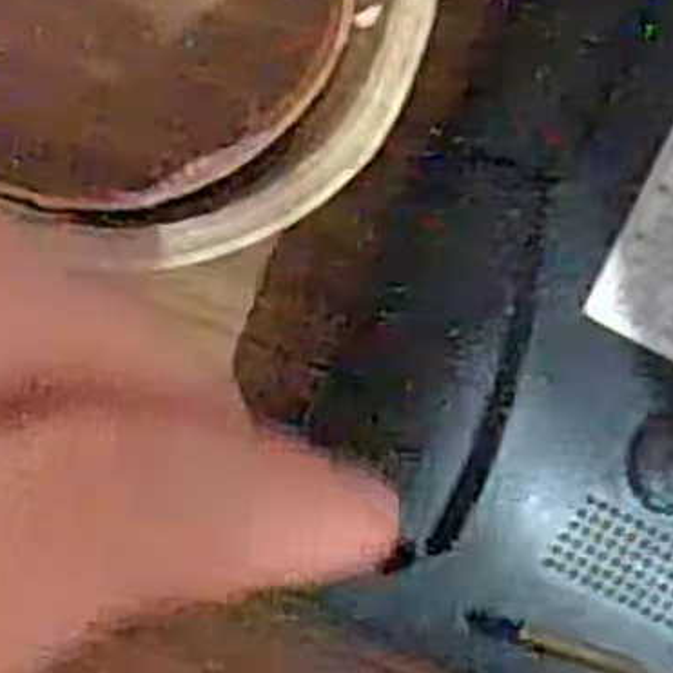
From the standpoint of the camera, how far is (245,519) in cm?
12.2

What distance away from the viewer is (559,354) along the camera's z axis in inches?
7.17

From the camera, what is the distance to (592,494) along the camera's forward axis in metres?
0.186

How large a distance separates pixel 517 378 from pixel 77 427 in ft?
0.271

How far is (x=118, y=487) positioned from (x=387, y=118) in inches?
3.54

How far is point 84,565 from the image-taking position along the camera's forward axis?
0.362 ft

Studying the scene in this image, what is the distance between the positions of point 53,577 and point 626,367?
97 mm

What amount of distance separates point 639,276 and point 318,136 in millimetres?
46

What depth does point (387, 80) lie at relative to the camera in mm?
187

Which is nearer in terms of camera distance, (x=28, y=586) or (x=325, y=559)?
(x=28, y=586)

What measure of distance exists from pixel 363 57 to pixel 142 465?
0.090 meters

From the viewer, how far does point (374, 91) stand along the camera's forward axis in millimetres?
187

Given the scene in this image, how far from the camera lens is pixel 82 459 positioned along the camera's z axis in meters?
0.111

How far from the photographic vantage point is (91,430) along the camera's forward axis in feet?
0.367

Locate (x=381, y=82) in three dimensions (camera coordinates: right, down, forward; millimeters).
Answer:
(6, -35, 187)

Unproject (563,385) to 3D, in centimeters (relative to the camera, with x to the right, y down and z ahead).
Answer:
(2.9, 0.6, 18.3)

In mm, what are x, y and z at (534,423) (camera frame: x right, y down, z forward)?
(25, 11, 183)

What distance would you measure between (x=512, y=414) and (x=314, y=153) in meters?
0.044

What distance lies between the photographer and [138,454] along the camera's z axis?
114 mm
